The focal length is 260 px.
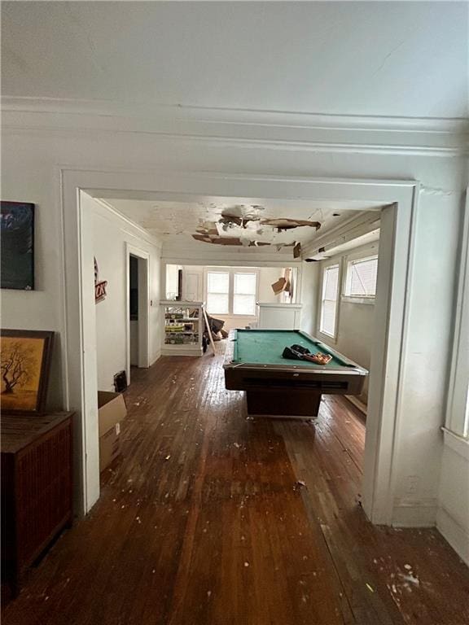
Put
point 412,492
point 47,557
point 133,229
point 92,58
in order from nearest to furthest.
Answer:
1. point 92,58
2. point 47,557
3. point 412,492
4. point 133,229

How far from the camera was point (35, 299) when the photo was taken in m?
1.52

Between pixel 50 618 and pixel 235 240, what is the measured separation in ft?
15.4

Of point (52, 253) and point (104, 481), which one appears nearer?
point (52, 253)

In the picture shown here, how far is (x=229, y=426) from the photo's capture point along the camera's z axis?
2.80 m

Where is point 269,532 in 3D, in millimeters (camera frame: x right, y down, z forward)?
(208, 1322, 1555)

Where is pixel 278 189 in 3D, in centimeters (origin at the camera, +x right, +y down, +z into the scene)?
(26, -73, 153)

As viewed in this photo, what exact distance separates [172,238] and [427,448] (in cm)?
504

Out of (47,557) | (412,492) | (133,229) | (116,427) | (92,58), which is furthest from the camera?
(133,229)

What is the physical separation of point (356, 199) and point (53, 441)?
216cm

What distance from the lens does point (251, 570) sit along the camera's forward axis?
1.34 meters

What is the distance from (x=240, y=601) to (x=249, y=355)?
6.26 feet

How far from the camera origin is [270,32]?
1.00 m

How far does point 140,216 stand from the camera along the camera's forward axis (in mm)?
3672

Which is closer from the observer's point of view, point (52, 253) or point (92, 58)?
point (92, 58)

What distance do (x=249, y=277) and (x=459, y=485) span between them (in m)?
7.35

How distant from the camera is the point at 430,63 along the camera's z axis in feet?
3.66

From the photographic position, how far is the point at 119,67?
3.87 feet

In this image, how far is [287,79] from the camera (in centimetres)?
121

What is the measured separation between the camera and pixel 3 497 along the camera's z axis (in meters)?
1.14

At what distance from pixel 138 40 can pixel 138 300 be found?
13.7ft

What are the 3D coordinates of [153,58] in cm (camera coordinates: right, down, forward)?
(-35, -110, 112)
